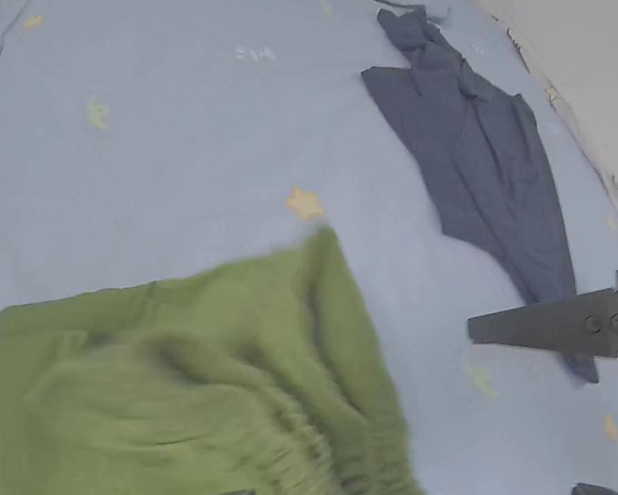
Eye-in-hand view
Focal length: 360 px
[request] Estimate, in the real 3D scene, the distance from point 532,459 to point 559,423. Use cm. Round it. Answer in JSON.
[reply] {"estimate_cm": 6}
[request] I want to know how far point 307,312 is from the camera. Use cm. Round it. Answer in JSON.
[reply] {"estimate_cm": 28}
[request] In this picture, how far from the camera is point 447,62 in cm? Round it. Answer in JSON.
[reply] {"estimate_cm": 55}
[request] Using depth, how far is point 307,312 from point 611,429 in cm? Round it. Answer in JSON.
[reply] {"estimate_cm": 40}
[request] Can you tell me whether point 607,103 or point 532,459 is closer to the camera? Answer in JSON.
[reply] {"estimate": "point 532,459"}
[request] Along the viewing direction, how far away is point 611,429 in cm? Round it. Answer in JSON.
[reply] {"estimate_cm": 29}
